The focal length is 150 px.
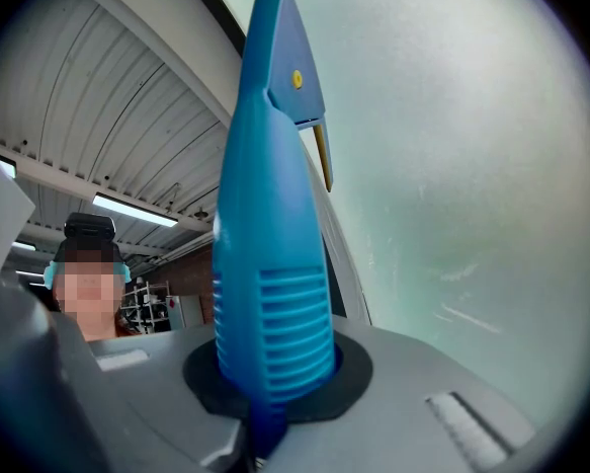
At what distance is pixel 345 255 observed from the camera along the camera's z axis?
36.4 cm

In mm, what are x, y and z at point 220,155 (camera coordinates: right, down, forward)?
(-856, -936, 1521)

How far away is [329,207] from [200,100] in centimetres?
144.5

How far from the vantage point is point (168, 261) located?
10.568 ft

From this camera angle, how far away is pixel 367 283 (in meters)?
0.33

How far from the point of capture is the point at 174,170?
4.678ft

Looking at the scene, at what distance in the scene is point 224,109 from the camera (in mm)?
901

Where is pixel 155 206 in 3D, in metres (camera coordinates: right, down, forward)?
(-2.124, -0.452, 1.791)

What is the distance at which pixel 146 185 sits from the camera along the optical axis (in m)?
1.40

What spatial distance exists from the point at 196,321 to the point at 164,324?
1352mm

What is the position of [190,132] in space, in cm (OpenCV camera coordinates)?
(-99.1, -100.4, 110.5)

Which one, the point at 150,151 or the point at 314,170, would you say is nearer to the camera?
the point at 314,170

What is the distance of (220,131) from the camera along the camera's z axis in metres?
1.23

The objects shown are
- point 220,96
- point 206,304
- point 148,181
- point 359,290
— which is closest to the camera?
point 359,290

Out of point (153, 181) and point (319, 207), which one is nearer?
point (319, 207)

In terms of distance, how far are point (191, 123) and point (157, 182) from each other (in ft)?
3.22

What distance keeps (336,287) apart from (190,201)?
99.06 inches

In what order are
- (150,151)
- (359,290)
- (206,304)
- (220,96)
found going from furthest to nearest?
(206,304)
(150,151)
(220,96)
(359,290)

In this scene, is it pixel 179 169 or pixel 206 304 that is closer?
pixel 179 169

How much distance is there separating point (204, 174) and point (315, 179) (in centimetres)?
187.9

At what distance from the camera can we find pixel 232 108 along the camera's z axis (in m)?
0.87

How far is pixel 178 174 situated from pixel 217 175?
497mm

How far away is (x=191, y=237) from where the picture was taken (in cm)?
300.7
